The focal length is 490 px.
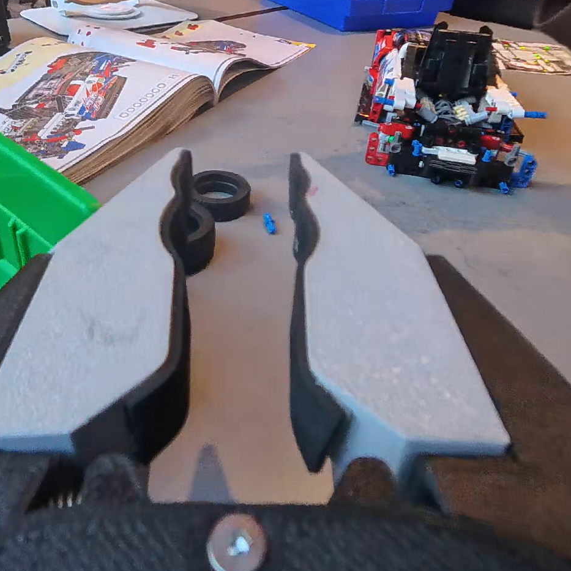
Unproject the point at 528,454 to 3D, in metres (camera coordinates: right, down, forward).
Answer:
(0.030, 0.020, 0.069)

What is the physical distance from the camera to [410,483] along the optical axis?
7.1cm

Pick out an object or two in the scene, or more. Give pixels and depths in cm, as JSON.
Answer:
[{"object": "small blue pin", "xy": [268, 223], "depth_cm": 30.1}, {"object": "grey table", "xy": [514, 250], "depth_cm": 31.6}, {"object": "open booklet", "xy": [113, 91], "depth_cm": 37.5}, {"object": "partly built lego car", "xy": [447, 117], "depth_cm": 39.3}]

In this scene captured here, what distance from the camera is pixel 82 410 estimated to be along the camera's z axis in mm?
68

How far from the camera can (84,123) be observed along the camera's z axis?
34.6 cm

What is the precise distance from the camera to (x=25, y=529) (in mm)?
54

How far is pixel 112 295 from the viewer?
8.3 cm

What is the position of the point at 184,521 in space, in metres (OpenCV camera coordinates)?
(-0.011, 0.024, 0.056)

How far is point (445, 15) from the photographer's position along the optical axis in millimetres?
833

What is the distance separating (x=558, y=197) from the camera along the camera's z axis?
371 mm

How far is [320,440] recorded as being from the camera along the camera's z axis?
80 millimetres
